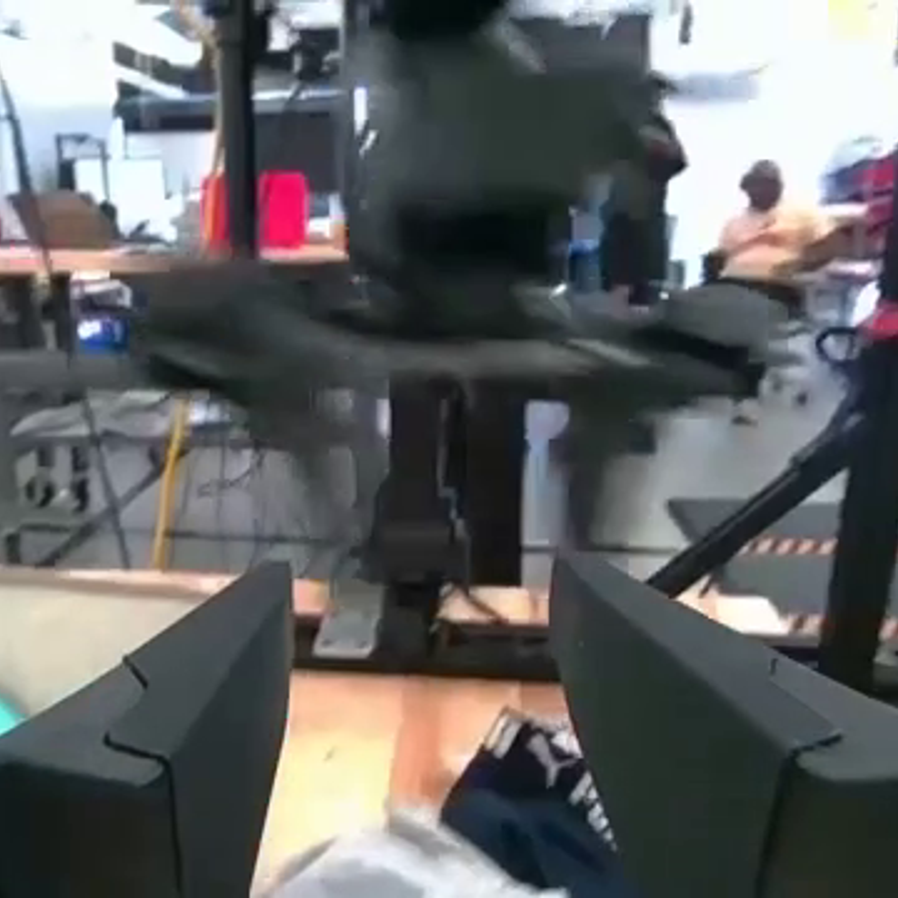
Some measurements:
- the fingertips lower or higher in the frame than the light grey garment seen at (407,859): higher
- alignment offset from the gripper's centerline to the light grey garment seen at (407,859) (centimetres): 1.8 to the right, 31.4 down
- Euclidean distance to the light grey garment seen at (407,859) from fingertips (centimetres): 40.6
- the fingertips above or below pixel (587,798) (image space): above
